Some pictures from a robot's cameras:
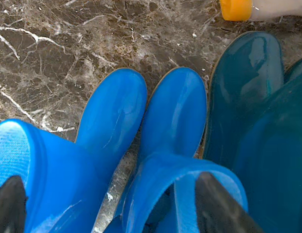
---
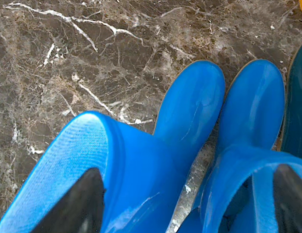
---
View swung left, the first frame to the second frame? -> Yes.
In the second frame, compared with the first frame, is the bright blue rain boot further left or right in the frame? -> Right.
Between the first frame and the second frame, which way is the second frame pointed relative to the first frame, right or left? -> Left.
